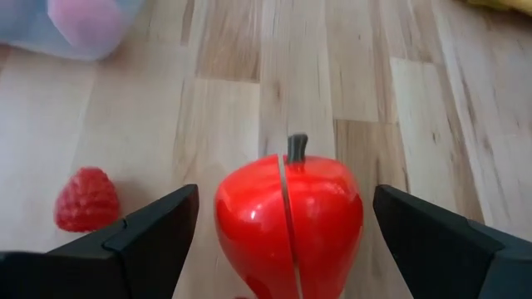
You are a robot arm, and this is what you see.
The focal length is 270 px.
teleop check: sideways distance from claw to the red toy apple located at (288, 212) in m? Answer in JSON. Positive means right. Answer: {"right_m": -0.003}
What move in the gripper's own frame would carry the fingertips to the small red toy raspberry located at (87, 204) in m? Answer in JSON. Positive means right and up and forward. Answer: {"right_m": -0.082, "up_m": -0.001, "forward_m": -0.004}
